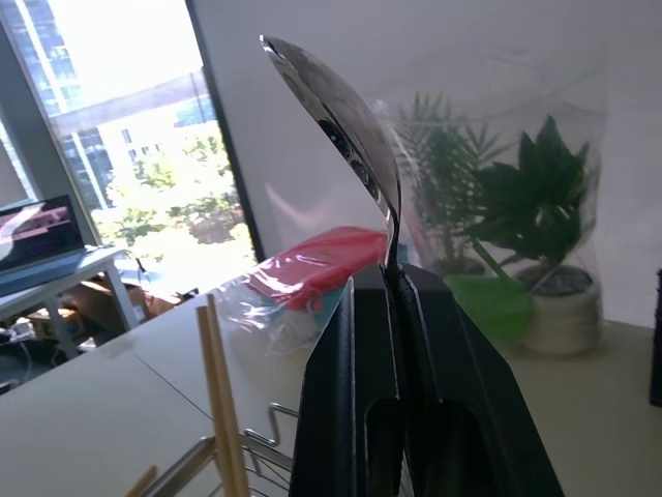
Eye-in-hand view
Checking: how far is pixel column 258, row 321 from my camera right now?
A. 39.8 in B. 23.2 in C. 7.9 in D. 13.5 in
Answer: B
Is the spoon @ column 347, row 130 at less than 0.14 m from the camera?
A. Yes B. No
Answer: A
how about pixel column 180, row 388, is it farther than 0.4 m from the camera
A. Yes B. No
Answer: A
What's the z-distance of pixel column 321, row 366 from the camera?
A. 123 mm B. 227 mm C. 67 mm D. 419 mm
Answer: C
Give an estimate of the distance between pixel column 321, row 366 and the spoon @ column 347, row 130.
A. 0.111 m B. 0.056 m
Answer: B
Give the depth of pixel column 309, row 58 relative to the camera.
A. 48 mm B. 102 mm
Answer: B
